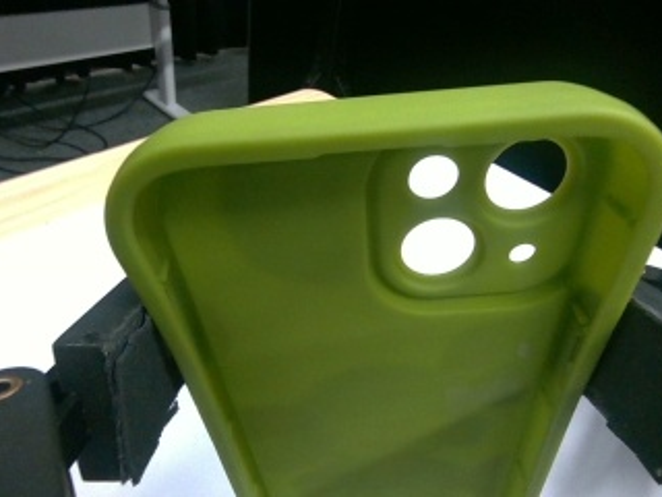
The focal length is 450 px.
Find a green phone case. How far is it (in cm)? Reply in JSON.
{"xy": [394, 311], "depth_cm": 8.1}
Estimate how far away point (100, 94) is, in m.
1.78
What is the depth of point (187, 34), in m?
2.12
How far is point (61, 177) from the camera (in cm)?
40.1
